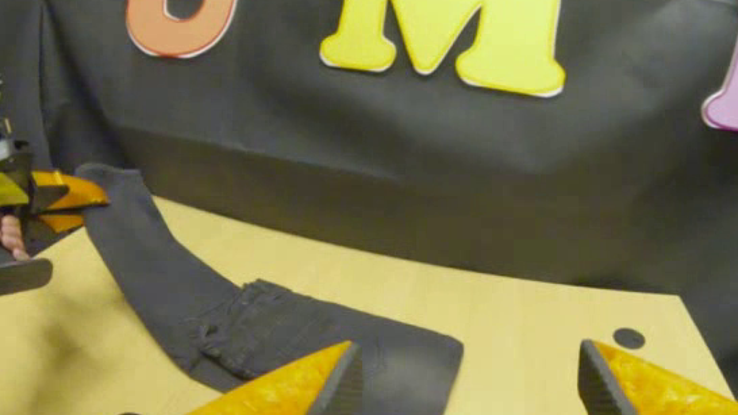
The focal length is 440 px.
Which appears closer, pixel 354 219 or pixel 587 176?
pixel 587 176

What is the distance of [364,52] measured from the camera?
561 millimetres

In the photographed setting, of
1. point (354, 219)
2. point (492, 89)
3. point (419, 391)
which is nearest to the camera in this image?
point (419, 391)

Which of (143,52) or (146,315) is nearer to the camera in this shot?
(146,315)

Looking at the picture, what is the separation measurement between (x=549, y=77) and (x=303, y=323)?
0.478 m

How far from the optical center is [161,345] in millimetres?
476

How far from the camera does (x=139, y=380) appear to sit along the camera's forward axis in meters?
0.427

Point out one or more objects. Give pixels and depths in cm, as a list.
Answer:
- folded jeans (316,335): 51.6 cm

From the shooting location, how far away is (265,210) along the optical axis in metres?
0.777

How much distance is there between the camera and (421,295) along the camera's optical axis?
2.132 ft

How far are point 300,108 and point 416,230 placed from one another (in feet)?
0.929

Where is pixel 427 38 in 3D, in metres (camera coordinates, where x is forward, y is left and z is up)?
(0.524, -0.069, 0.252)

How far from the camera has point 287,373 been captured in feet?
0.421

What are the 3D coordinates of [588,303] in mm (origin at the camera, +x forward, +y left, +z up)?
(620, -347, -186)

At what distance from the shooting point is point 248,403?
0.110 metres

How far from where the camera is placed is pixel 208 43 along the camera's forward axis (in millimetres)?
632

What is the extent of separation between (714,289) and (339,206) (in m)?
0.686

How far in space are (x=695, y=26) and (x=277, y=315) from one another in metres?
0.701
